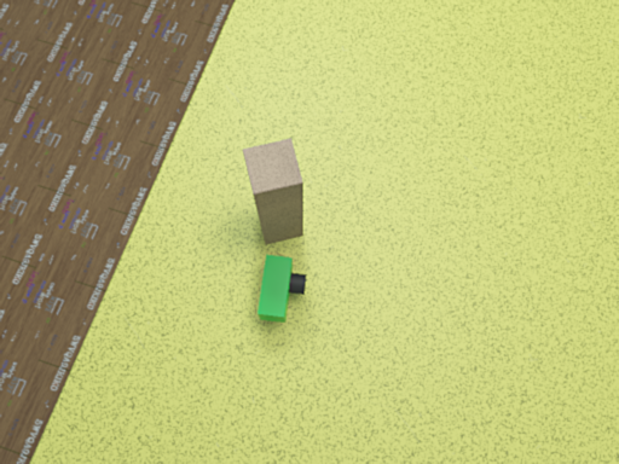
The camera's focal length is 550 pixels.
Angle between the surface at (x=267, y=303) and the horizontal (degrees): 0°
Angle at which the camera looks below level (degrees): 73°
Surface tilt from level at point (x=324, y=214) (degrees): 0°
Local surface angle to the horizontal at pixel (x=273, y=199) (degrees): 90°
